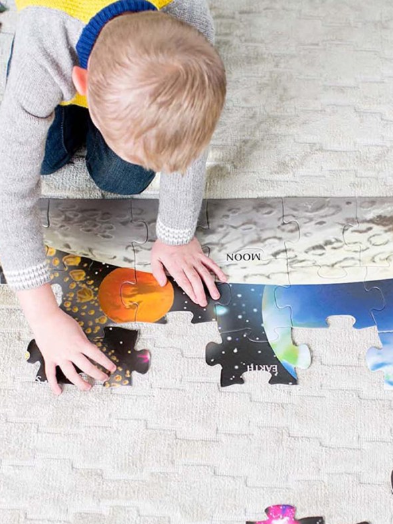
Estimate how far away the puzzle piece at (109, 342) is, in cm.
108.2
